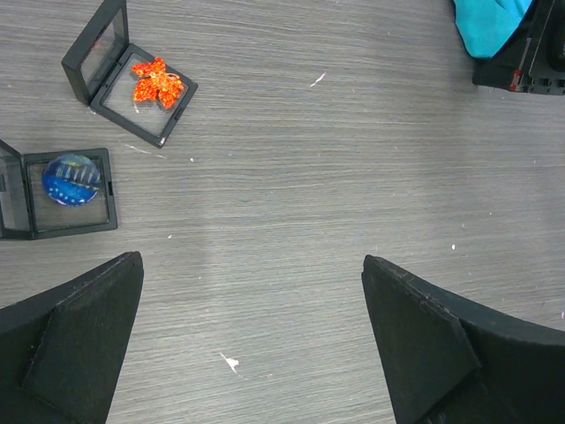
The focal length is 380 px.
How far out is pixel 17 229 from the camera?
251 mm

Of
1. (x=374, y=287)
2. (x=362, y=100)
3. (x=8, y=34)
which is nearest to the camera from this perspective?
(x=374, y=287)

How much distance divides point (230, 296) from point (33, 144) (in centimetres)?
21.1

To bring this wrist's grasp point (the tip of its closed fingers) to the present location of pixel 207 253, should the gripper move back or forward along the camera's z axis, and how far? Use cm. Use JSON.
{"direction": "forward", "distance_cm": 19.4}

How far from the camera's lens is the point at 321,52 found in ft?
1.331

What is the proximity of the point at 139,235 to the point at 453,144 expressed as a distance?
364 millimetres

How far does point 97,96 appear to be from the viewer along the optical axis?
1.023 ft

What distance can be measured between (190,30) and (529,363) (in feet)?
1.235

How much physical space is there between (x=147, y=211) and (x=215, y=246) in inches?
2.67

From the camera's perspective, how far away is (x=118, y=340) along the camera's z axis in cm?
11.9

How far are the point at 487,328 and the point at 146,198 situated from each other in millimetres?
300

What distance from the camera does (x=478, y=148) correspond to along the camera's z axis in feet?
1.544

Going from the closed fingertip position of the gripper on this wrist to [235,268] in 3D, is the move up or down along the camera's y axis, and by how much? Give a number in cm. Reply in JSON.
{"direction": "down", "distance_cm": 3.4}

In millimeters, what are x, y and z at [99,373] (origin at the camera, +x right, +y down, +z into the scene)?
(-52, 46, 104)

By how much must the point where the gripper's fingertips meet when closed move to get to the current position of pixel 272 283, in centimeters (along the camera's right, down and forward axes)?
(0.3, 4.9, 21.4)

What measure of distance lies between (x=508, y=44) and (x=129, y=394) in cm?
51.1

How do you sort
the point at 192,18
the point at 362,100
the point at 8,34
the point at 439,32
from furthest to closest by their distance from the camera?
the point at 439,32 > the point at 362,100 > the point at 192,18 > the point at 8,34

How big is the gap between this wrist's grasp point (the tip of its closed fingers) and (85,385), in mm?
71

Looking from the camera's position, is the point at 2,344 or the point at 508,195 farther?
the point at 508,195

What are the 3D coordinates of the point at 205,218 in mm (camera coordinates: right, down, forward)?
(-71, 6, 345)

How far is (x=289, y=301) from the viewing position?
1.205 ft

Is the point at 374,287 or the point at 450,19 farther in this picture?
the point at 450,19

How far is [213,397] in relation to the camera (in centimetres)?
33.4

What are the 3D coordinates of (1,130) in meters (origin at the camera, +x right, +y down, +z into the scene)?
(-0.228, -0.066, 0.291)

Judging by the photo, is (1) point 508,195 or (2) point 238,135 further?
(1) point 508,195

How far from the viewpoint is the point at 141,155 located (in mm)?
330

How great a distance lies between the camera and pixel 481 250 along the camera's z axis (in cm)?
45.8
